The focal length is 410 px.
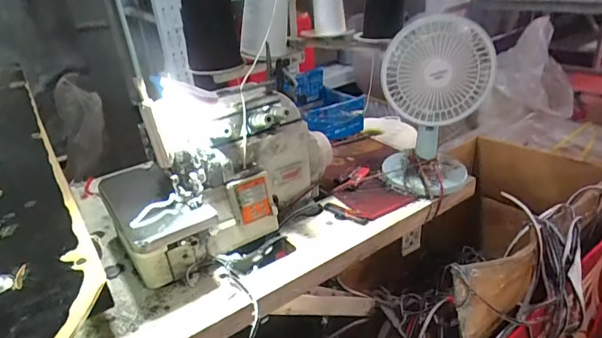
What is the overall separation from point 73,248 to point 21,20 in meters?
1.575

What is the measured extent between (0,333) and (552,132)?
2197mm

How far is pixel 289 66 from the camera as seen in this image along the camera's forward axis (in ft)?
2.337

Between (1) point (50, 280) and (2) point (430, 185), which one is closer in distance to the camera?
(1) point (50, 280)

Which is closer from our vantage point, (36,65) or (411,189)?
(411,189)

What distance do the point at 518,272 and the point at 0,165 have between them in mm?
950

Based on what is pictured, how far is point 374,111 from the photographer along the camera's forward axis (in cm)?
199.7

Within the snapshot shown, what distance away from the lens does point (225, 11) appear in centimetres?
82.5

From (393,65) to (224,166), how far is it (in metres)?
0.338

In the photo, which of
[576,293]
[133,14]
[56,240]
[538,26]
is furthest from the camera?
[538,26]

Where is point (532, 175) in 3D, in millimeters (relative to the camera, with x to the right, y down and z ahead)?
(645, 17, 1156)

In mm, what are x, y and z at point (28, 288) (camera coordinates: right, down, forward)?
(-285, 125, 433)

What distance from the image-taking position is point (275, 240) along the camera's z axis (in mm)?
678

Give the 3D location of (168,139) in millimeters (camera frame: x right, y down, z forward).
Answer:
(-181, -40, 568)

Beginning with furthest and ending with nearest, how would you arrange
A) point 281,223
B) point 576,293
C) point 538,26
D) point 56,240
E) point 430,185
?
point 538,26 > point 576,293 > point 430,185 > point 281,223 > point 56,240

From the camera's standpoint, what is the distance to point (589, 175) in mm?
1169

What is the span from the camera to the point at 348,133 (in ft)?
3.301

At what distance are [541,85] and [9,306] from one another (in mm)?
2116

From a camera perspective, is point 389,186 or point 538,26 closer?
point 389,186

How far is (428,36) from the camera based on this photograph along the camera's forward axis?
26.86 inches

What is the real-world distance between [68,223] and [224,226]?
0.210m

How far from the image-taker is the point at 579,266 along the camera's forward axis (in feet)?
2.801

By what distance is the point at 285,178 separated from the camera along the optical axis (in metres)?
0.708
